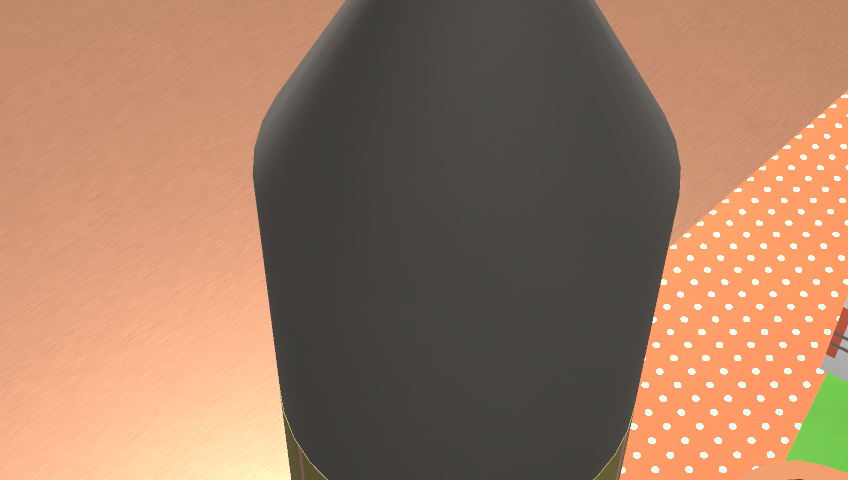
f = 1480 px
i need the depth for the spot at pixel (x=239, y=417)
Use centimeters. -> About 127.6 cm
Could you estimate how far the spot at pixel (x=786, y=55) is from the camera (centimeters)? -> About 156.1 cm
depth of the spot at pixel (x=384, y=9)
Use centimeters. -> About 26.3 cm
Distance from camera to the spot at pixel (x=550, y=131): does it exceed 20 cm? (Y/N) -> Y
